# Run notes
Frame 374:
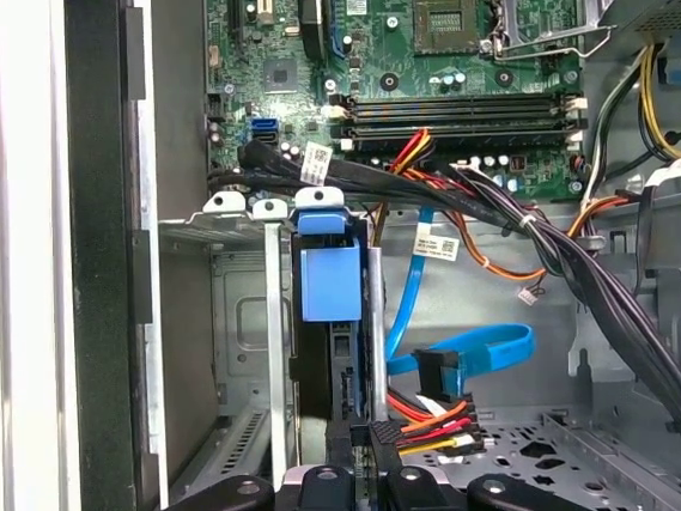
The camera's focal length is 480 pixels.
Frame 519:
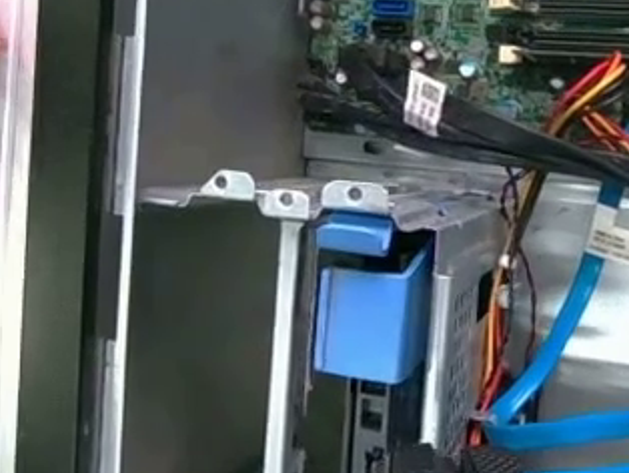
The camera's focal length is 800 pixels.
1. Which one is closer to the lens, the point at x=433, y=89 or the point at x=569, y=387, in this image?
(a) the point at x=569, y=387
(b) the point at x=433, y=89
(b) the point at x=433, y=89
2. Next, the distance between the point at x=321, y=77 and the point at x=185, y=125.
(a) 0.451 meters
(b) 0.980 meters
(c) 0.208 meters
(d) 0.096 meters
(d) 0.096 meters
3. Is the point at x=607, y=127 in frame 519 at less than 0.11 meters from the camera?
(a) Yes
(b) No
(b) No
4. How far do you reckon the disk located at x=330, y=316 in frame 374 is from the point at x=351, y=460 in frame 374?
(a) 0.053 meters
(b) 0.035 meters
(a) 0.053 meters
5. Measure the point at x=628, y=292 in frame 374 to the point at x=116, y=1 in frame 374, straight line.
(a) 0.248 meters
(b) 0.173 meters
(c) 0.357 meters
(a) 0.248 meters
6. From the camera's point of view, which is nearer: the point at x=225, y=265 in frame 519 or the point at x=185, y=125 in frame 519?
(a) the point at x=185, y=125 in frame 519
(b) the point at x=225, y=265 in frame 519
(a) the point at x=185, y=125 in frame 519
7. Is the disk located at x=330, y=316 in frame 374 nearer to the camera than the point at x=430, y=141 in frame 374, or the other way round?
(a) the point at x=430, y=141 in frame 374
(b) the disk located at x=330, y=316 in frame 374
(b) the disk located at x=330, y=316 in frame 374
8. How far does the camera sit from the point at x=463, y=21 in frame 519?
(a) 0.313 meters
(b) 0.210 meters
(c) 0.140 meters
(a) 0.313 meters
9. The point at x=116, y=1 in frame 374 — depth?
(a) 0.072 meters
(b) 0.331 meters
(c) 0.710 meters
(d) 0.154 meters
(d) 0.154 meters
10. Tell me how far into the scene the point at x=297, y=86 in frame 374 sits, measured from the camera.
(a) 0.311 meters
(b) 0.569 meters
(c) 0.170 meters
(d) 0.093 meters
(a) 0.311 meters
